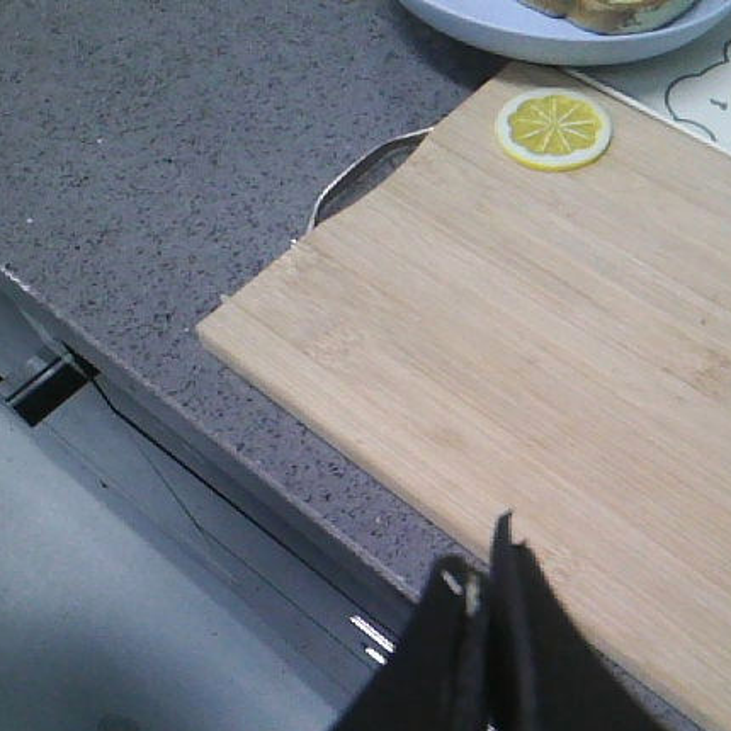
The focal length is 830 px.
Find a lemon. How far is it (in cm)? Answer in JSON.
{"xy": [553, 128], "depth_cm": 42.4}
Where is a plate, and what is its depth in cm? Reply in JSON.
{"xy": [546, 34], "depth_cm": 41.5}
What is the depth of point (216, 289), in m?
0.392
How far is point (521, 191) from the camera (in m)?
0.407
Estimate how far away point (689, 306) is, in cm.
37.0
